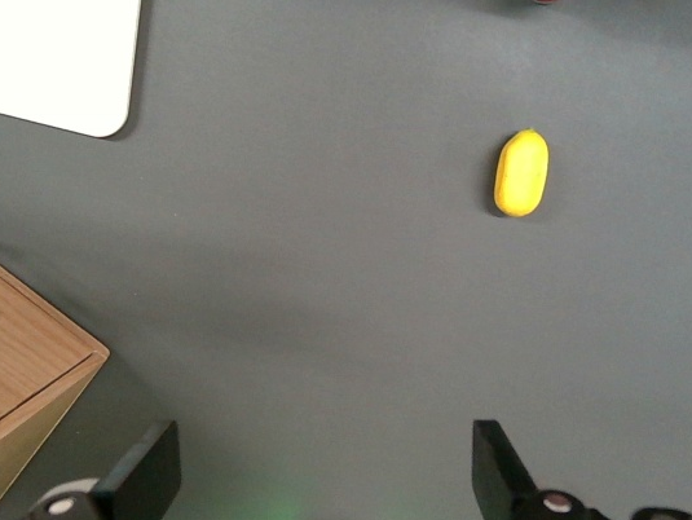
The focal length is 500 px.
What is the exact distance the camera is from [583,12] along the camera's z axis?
48.5 centimetres

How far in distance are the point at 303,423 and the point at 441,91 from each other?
41.8cm

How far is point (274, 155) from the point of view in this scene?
1.763 feet

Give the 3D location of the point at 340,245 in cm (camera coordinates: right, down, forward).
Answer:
(-0.6, -1.6, 55.7)

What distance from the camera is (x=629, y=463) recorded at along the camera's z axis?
602 mm

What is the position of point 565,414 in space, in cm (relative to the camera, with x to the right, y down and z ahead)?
(26.3, 18.5, 59.1)

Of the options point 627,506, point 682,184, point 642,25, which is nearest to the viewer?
point 642,25

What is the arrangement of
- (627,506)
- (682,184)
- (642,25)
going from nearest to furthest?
(642,25) → (682,184) → (627,506)

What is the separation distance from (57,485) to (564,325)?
0.68 m

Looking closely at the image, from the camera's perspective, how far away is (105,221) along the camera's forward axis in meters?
0.57

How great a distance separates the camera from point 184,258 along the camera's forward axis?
0.57m

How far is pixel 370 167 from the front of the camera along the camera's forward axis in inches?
21.04

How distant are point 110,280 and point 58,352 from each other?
9.5cm

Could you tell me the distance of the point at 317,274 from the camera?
0.57 m

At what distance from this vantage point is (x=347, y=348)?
0.59 metres

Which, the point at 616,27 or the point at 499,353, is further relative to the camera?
the point at 499,353

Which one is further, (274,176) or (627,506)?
(627,506)

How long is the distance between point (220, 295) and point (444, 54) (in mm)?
358

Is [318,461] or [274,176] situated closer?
[274,176]

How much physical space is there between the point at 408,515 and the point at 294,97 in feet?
1.74

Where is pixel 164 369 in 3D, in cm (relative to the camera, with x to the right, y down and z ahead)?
(-22.0, 13.3, 60.7)

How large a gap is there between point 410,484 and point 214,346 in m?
0.30

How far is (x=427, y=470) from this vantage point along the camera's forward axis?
0.62 meters
